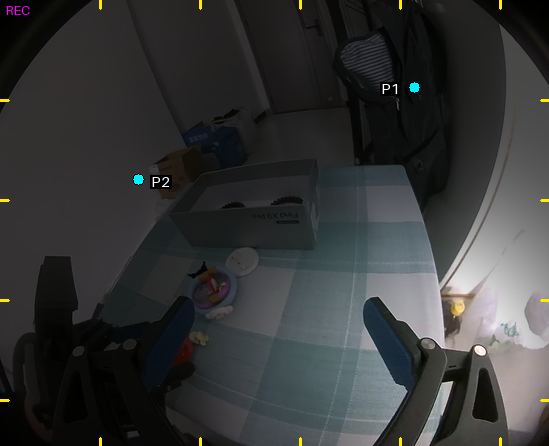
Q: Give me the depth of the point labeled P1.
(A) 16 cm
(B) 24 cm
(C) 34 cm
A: (B)
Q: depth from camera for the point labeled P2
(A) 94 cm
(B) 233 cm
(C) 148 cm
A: (A)
